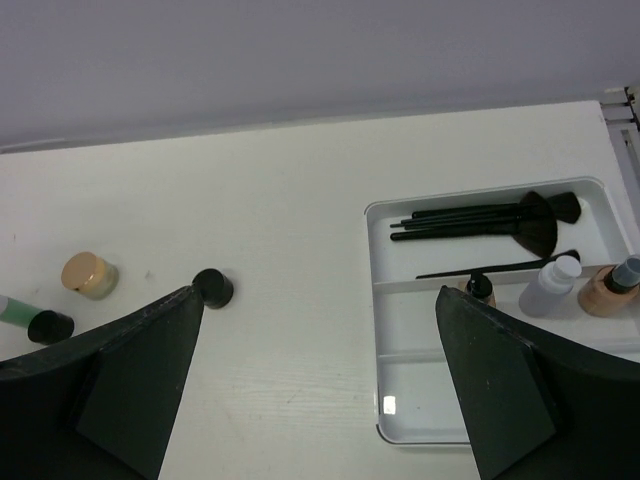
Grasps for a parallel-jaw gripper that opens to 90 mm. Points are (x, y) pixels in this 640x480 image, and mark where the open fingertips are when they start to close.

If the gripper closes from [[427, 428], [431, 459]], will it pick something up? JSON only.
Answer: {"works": true}

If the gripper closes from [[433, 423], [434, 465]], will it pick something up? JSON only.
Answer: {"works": true}

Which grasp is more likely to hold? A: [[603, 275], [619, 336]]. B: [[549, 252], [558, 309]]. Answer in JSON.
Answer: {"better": "B", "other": "misses"}

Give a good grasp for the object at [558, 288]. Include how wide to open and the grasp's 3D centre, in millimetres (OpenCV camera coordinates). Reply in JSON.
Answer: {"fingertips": [[530, 255], [579, 308]], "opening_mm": 60, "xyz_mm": [216, 39, 355]}

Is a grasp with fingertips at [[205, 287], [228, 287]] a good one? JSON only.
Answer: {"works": false, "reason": "too_narrow"}

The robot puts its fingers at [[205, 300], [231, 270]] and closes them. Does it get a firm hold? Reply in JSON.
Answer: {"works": true}

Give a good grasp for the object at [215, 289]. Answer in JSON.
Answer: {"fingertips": [[210, 263], [227, 319]]}

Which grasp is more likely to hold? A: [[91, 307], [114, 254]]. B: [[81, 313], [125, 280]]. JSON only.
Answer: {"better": "A", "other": "slips"}

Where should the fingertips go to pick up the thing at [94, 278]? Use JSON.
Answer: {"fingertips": [[77, 301], [110, 255]]}

